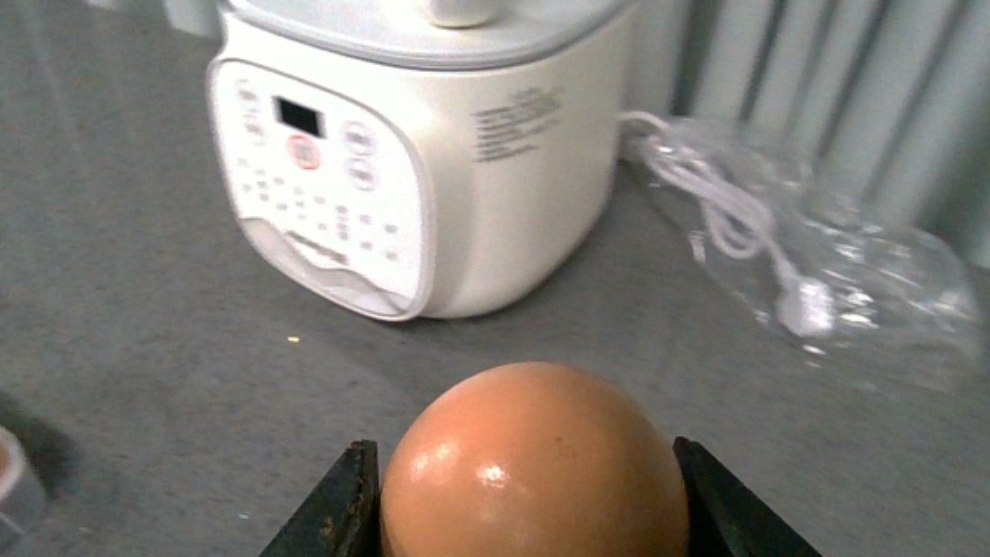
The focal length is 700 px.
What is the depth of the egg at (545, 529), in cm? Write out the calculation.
Physical size ≈ 3.7 cm
Opposite edges: (381, 529), (687, 529)
Size in the image = 687 − 381 = 306 px
Distance from the camera = focal length × physical size / size in the image = 700 × 3.7 / 306 = 8.5 cm
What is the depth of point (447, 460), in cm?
8.4
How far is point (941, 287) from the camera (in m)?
0.40
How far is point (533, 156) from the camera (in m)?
0.34
